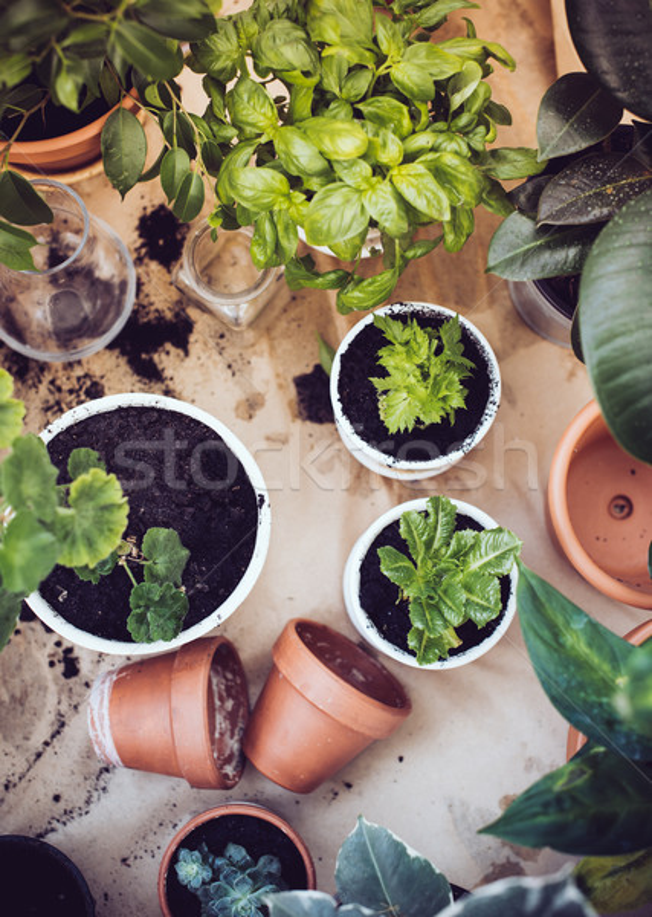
the clay pot at [319, 706]_width: 10.6 centimeters.
the white ceramic pot at [249, 570] width, estimated: 16.6 centimeters.
the clear drinking glass at [225, 275] grasp width: 7.6 centimeters.
foreground pick, the clear drinking glass at [225, 275] vs the clay pot at [319, 706]: The clay pot.
